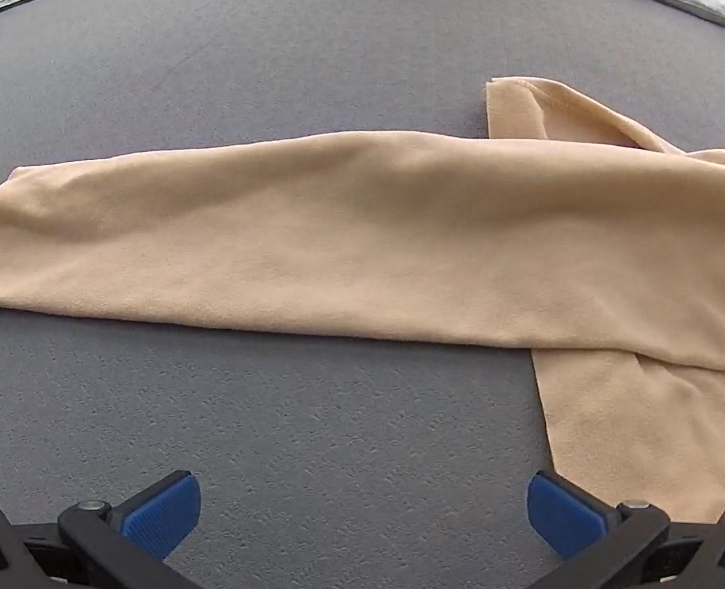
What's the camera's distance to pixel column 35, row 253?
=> About 7.6 inches
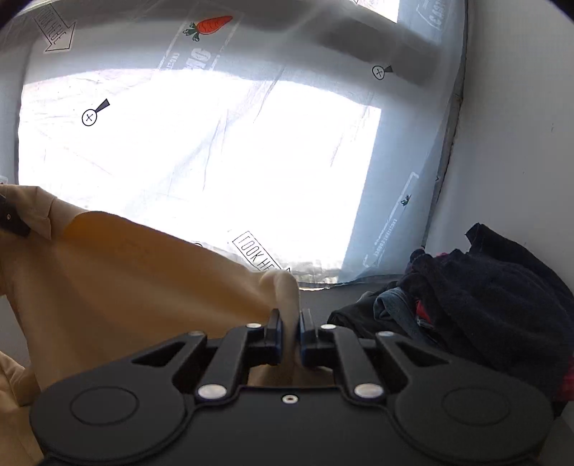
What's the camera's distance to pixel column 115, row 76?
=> About 10.3 inches
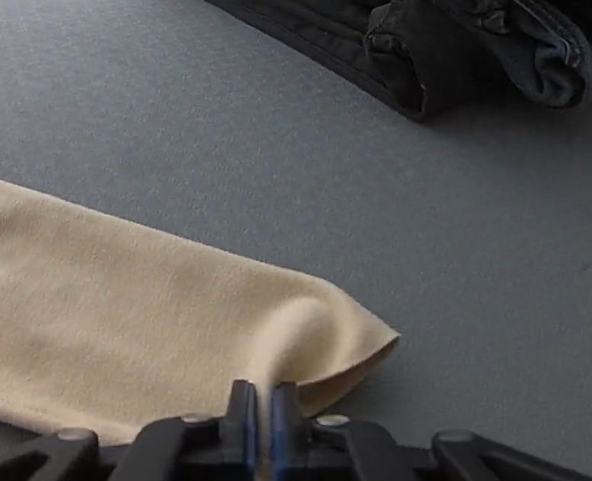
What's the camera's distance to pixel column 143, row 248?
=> About 8.1 inches
